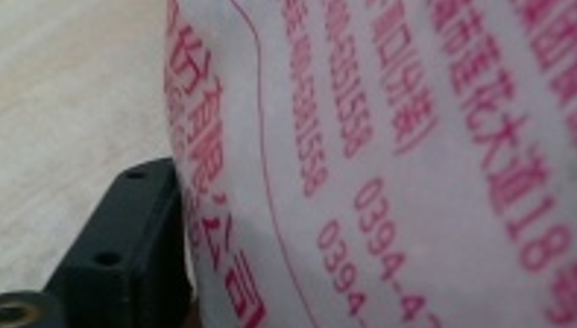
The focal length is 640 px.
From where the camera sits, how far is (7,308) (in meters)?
0.068

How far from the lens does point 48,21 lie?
0.147 meters

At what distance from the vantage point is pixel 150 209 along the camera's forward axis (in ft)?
0.279

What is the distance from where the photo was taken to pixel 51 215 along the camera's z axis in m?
0.119

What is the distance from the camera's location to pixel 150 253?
7.8cm

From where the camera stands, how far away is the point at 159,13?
15.5 cm

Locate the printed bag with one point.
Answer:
[543, 185]

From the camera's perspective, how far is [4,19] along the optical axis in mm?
145

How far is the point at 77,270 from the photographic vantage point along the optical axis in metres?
0.073
